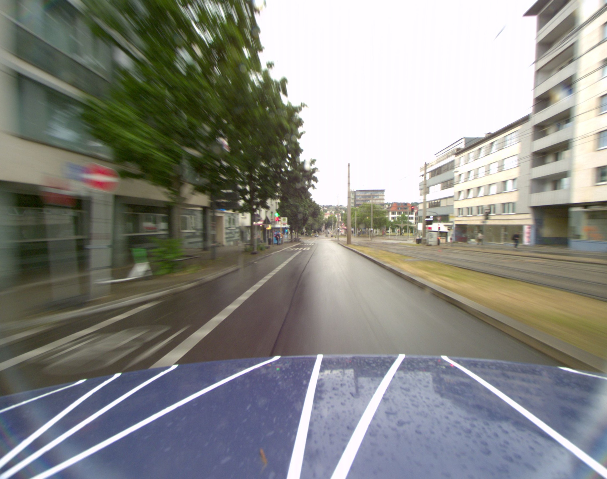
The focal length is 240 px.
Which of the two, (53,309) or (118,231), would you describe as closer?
(53,309)

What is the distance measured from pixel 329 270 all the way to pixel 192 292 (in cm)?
535

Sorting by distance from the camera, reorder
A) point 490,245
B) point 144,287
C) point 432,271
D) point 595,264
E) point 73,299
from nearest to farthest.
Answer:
point 73,299
point 144,287
point 432,271
point 595,264
point 490,245

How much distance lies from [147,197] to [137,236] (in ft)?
14.7

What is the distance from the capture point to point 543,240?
23824 millimetres

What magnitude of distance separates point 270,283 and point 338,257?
26.4 feet

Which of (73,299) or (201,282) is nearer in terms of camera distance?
(73,299)

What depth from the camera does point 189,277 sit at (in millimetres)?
9378

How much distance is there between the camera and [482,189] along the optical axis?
32226mm

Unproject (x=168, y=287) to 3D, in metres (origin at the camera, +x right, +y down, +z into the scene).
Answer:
(-4.05, 1.45, 7.69)

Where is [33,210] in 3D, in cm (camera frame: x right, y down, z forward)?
(-1036, -112, 1014)

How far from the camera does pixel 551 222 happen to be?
23566 mm

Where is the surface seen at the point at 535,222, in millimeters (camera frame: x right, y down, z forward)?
(24652, -1739, 23865)

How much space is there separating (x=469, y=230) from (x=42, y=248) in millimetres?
48135

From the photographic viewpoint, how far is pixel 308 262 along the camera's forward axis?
1348 cm

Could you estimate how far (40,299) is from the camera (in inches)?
267

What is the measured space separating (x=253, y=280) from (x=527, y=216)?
31.1 m

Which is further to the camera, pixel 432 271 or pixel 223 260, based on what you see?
pixel 223 260

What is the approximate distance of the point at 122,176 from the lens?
27.8 ft

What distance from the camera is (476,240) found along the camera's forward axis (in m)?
34.9

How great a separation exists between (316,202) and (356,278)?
45551 millimetres

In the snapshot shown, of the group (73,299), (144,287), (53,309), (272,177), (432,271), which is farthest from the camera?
(272,177)

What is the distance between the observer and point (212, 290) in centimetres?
786
